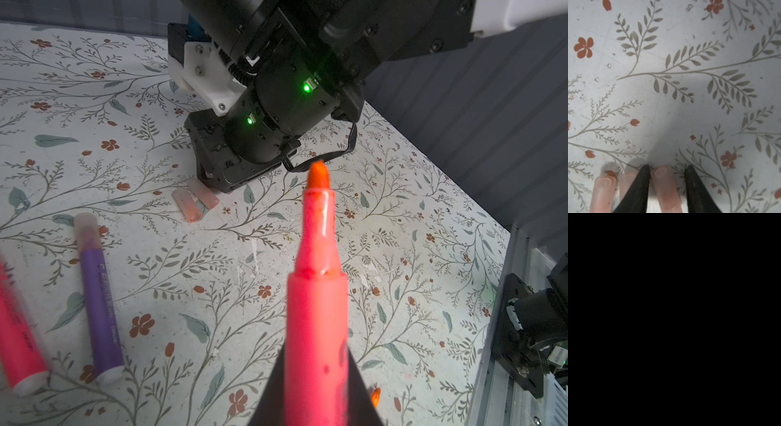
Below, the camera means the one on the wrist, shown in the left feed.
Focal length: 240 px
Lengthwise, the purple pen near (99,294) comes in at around 13 centimeters.
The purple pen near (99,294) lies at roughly 18 centimeters from the camera.
